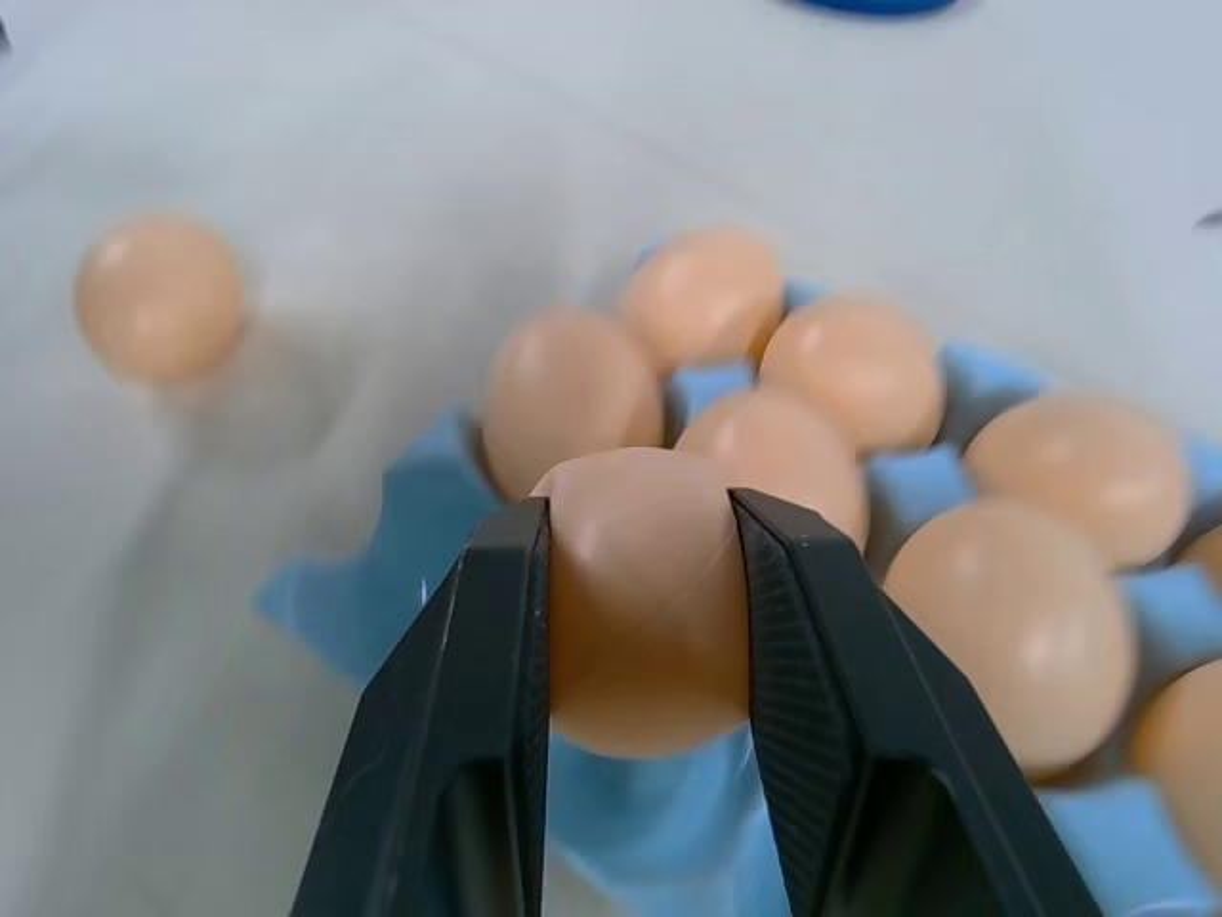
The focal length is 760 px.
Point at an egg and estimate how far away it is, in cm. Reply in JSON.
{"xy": [646, 554], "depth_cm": 8.8}
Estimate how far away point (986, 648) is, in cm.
12.8
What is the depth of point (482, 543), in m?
0.08
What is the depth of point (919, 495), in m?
0.16
